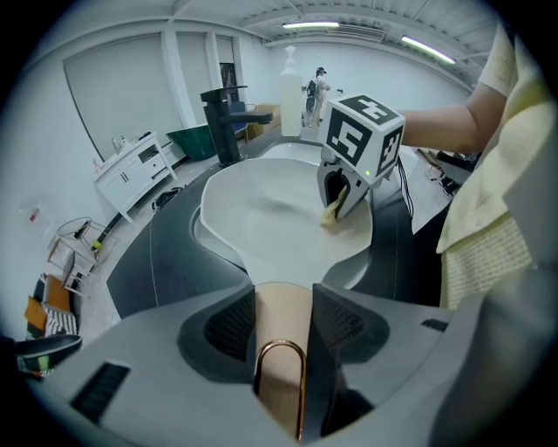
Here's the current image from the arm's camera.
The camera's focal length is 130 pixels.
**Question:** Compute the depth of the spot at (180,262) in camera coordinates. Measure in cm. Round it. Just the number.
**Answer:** 16

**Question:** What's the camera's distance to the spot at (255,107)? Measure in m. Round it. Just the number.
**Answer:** 2.29

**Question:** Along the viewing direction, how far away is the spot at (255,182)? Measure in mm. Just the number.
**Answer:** 324

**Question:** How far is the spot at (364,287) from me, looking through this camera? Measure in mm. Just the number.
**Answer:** 138

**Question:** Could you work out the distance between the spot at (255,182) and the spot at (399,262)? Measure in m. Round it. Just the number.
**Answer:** 0.34

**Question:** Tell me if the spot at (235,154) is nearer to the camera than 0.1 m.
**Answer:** No.

